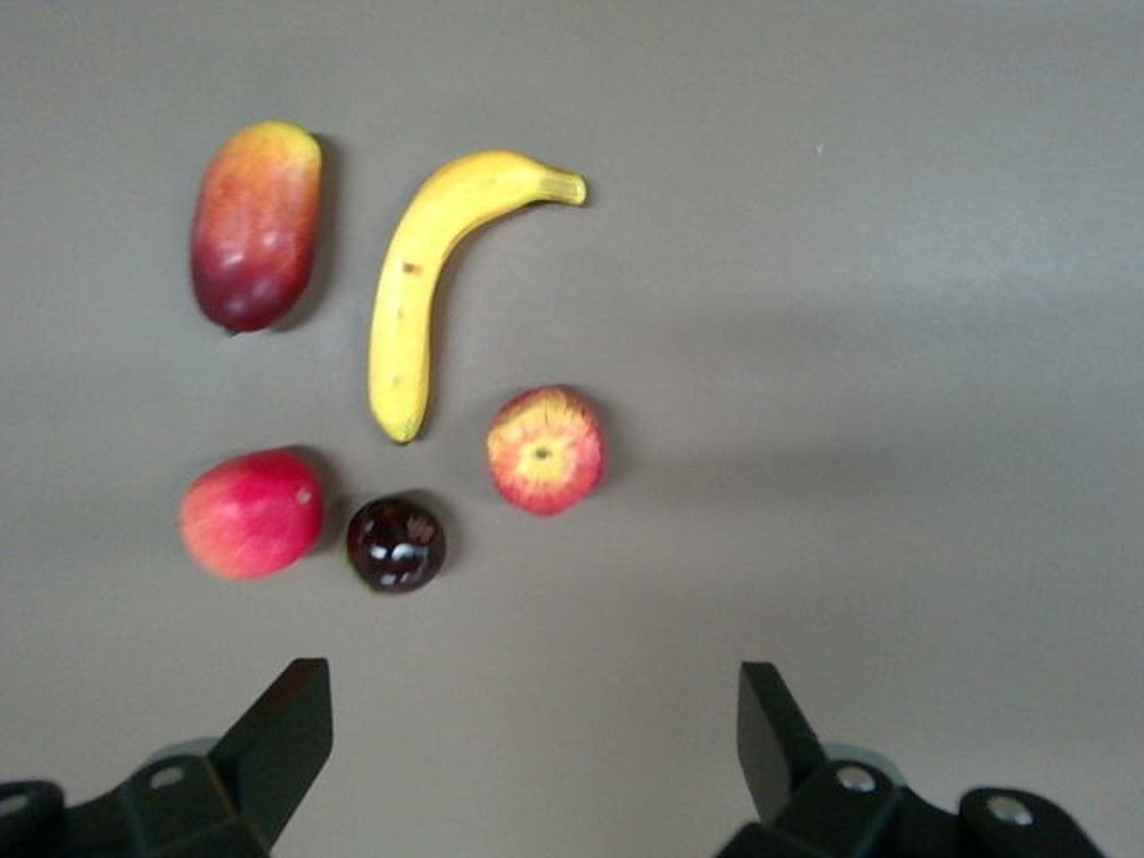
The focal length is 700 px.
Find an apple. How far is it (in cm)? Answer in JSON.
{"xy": [546, 442], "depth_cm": 38.3}
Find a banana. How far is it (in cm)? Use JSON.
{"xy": [483, 186], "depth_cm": 39.0}
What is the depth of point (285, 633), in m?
0.474
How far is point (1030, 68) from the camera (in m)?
0.404
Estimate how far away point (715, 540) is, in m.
0.457
